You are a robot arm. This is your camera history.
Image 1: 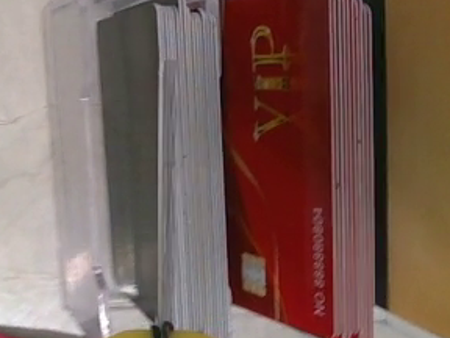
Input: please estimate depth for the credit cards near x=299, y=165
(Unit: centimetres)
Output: 15.1 centimetres.
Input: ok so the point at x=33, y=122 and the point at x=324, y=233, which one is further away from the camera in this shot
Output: The point at x=33, y=122.
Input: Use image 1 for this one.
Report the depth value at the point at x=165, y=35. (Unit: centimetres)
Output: 14.1 centimetres.
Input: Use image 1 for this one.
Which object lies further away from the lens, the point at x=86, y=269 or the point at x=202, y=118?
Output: The point at x=86, y=269.
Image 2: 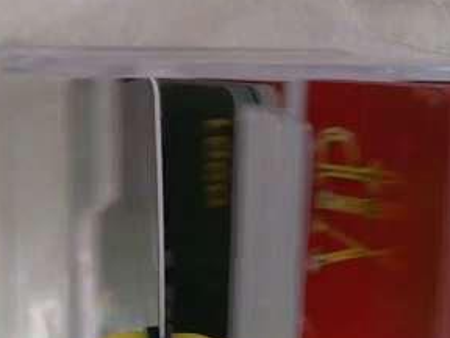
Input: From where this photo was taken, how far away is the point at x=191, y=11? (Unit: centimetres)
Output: 15.2 centimetres.
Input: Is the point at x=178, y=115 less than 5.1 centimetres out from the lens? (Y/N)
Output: N.
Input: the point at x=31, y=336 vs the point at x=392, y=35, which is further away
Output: The point at x=392, y=35.
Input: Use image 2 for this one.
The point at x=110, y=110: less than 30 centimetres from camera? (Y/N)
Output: Y.
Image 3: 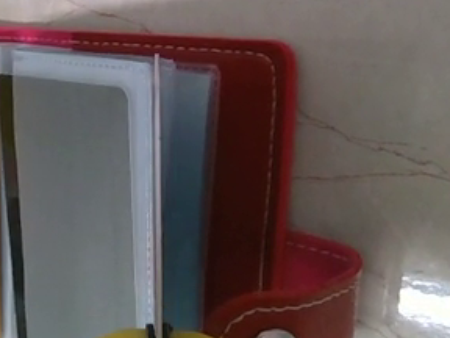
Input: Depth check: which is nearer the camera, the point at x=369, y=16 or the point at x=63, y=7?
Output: The point at x=369, y=16.
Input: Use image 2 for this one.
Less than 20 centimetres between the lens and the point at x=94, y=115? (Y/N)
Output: Y.
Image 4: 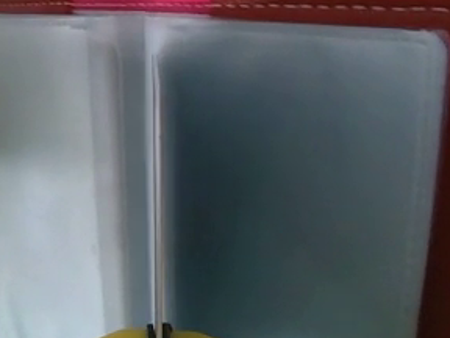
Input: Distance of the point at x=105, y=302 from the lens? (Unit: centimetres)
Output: 14.1 centimetres.
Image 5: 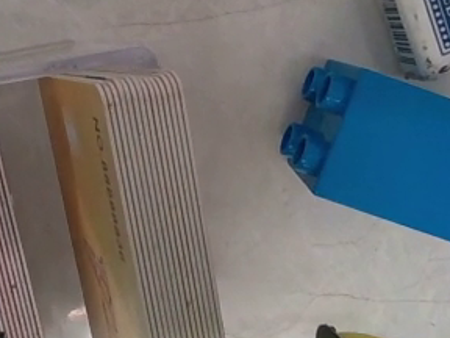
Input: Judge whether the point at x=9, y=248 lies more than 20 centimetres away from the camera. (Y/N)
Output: N.
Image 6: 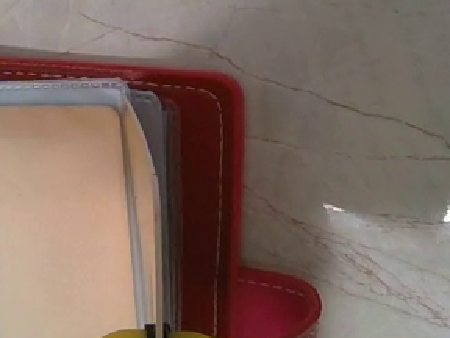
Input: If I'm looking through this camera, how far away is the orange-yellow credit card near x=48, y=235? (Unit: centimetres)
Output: 13.1 centimetres.
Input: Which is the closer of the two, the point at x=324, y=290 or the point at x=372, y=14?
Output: The point at x=372, y=14.
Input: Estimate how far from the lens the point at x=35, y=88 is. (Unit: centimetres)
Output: 12.2 centimetres.
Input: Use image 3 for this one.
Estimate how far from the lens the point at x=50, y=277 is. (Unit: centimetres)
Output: 15.2 centimetres.
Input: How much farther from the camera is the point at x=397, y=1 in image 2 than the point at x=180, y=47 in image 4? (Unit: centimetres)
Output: 5.8 centimetres.
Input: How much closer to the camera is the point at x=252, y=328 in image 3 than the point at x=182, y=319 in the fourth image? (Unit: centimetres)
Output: 2.6 centimetres.
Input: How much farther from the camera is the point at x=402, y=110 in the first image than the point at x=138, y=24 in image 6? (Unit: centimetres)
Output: 3.3 centimetres.
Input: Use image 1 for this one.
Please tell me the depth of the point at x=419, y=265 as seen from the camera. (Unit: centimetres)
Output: 15.2 centimetres.
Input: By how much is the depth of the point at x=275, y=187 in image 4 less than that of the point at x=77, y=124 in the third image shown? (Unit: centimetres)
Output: 2.2 centimetres.
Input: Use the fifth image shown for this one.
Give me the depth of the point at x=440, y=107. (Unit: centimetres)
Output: 14.6 centimetres.
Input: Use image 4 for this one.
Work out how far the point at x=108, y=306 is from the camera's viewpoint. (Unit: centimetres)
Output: 14.0 centimetres.
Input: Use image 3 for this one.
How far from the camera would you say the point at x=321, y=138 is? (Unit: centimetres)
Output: 13.2 centimetres.
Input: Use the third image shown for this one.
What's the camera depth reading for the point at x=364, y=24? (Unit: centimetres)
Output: 12.2 centimetres.
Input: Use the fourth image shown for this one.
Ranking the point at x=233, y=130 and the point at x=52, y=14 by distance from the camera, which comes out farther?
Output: The point at x=52, y=14.
